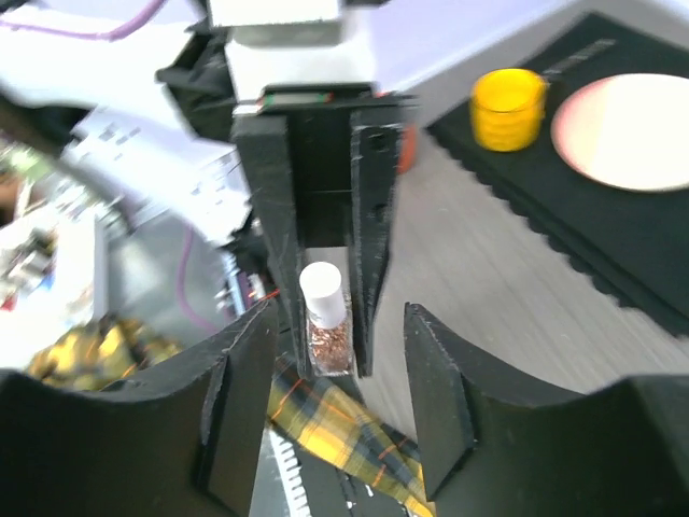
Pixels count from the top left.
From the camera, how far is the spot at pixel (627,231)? Approx. 515 millimetres.
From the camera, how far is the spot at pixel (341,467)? Approx. 464 millimetres.
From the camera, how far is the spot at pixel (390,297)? Approx. 578 millimetres.
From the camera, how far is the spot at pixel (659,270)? Approx. 482 millimetres.
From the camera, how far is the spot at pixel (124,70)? Approx. 299 millimetres.
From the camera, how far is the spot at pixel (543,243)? Approx. 549 millimetres.
